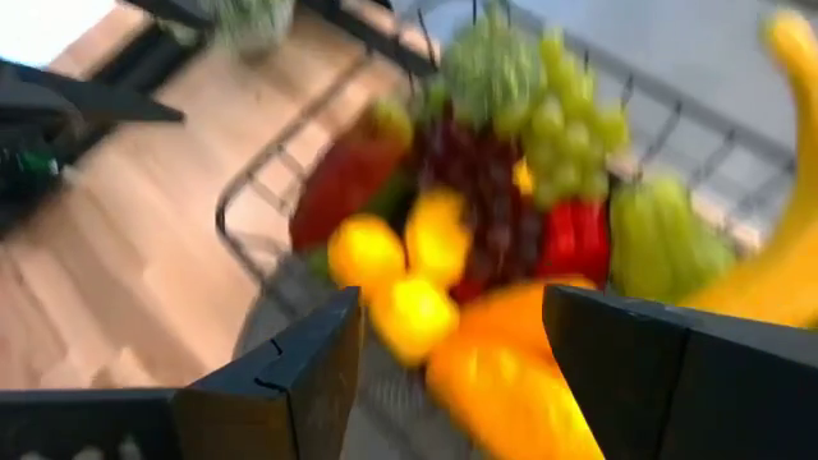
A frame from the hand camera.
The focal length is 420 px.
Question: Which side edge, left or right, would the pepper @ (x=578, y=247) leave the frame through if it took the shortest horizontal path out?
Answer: Right

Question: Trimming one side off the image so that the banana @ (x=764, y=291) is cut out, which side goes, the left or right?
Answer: Right

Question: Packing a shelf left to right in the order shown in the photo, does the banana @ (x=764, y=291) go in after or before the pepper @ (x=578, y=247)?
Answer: After

